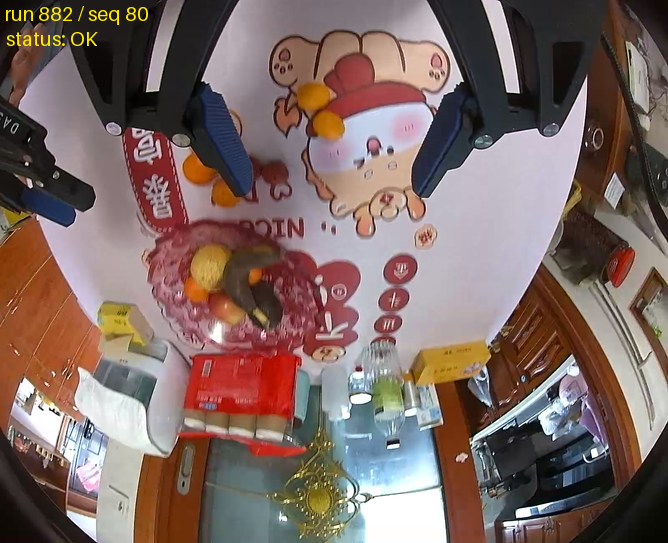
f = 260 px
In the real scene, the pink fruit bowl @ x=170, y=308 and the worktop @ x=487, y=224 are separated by 21.1 in, point to point.
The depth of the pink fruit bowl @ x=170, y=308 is 14.4 in.
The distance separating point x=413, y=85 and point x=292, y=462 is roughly 30.5 in.
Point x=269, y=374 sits 19.0 in from the camera.
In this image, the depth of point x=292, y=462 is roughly 19.2 in.
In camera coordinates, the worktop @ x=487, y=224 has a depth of 13.8 in.
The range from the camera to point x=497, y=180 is 12.0 in.
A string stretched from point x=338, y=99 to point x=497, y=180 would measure 9.6 in.
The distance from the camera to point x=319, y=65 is 8.9 in.
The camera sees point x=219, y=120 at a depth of 2.9 in.
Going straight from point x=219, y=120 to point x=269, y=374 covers 19.9 in.
